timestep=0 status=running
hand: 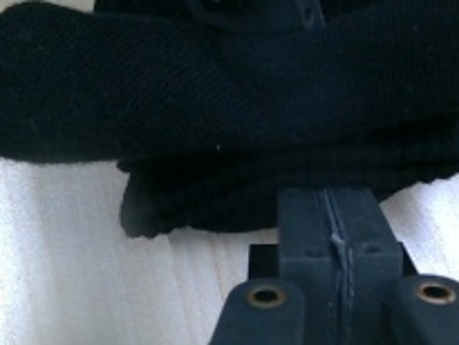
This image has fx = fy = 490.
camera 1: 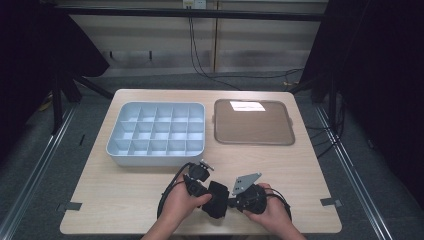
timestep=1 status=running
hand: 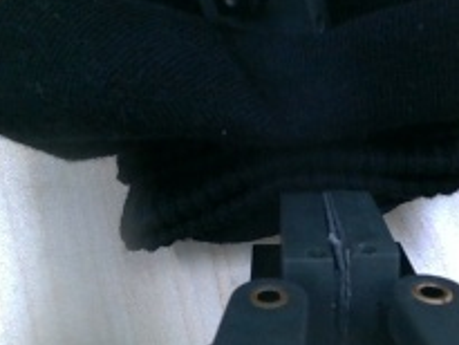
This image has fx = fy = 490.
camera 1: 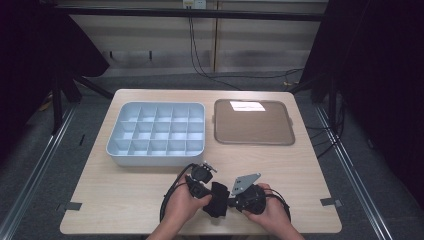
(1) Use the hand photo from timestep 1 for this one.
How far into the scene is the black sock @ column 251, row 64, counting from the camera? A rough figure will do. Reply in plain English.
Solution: It's about 8 centimetres away.
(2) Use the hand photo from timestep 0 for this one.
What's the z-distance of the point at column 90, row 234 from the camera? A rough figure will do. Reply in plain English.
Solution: About 12 centimetres.
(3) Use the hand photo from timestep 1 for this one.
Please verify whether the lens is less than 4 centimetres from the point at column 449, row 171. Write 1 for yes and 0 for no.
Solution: 0
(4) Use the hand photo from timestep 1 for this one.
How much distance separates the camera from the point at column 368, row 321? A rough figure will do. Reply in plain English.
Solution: Around 7 centimetres.
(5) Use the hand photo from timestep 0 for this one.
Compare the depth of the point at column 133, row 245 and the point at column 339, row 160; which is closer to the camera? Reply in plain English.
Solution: The point at column 339, row 160, by the look of it.
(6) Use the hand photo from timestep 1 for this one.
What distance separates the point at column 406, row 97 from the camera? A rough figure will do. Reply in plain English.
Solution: Looks like 8 centimetres.
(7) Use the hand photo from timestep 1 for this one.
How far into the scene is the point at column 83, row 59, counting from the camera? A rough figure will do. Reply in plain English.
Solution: Depth: 7 centimetres.
